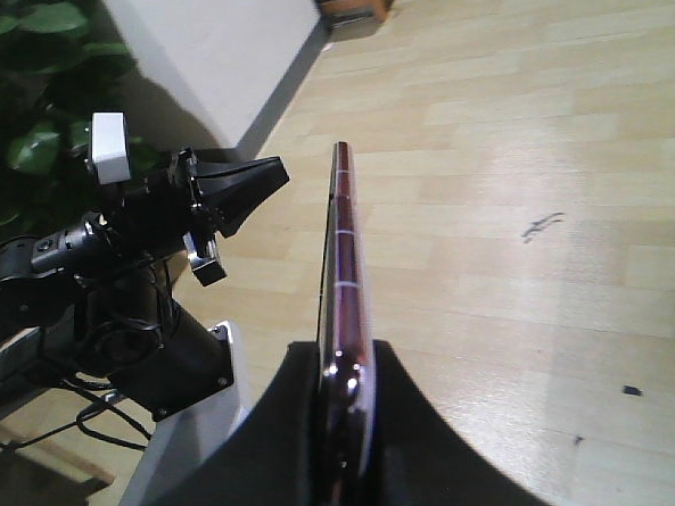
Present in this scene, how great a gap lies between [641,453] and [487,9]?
1819 millimetres

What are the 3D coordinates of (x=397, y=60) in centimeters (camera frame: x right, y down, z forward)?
(24.7, -78.5, 229.0)

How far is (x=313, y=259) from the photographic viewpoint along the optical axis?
5.755 feet

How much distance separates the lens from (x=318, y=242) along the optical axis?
70.68 inches

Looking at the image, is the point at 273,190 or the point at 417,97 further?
the point at 417,97

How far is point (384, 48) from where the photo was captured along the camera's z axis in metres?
2.400

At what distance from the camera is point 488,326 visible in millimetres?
1354

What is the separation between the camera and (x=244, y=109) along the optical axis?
85.28 inches

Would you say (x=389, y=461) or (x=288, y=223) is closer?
(x=389, y=461)

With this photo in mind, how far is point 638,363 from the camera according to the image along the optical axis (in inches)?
46.18

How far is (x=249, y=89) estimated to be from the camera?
2185 mm

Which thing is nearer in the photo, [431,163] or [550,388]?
[550,388]

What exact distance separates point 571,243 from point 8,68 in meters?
1.477

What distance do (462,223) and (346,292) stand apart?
1524 millimetres

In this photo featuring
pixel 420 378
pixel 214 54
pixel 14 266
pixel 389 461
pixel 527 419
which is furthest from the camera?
pixel 214 54

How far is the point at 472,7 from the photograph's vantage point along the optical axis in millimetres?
2333

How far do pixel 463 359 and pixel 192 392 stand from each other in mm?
901

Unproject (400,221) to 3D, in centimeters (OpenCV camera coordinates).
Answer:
(19.1, -9.6, 169.8)

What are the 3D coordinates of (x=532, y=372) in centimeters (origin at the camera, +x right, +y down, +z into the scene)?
(42.6, 26.2, 124.3)

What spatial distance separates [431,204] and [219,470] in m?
1.659

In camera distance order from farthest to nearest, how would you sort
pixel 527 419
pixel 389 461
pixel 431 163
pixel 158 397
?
pixel 431 163
pixel 527 419
pixel 158 397
pixel 389 461

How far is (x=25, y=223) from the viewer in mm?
1598

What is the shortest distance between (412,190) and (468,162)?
0.193 meters
